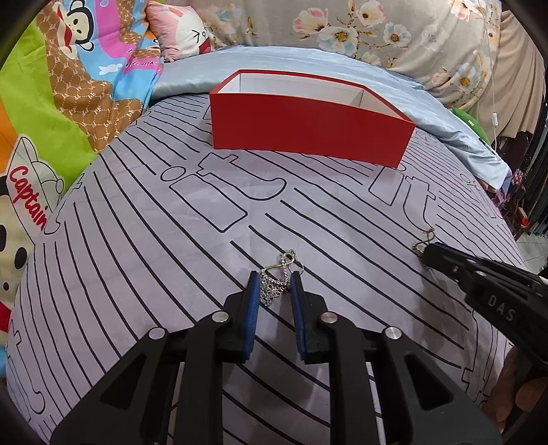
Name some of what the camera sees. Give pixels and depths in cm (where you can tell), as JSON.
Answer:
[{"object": "colourful monkey-print blanket", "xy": [51, 120]}, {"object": "pink pillow", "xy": [181, 31]}, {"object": "chain", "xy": [430, 235]}, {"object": "pale blue quilt", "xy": [445, 120]}, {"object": "bedsheet", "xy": [171, 239], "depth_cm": 14.0}, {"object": "open red box", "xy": [308, 127], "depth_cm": 19.8}]

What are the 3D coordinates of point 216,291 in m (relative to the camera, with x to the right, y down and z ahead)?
(-0.035, 0.043, 0.121)

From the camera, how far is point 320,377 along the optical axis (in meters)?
0.091

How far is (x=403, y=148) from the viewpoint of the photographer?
8.16 inches

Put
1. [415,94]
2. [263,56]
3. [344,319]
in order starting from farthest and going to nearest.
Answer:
[415,94], [263,56], [344,319]

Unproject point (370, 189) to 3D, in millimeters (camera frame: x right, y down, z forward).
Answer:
(96, -33, 195)

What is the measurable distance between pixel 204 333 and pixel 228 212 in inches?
4.21

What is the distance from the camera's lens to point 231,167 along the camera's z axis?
0.651ft

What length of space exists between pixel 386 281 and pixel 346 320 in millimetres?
79

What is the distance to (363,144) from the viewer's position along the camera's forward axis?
0.209 meters

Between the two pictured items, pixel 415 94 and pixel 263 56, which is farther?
pixel 415 94

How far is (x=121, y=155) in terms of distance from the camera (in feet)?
0.672

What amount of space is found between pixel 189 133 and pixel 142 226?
0.155 metres

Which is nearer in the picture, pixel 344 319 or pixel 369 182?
pixel 344 319

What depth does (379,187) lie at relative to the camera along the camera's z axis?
0.650ft

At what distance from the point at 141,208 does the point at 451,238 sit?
0.995 feet

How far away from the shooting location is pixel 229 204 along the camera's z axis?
6.57 inches

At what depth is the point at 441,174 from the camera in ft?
0.796
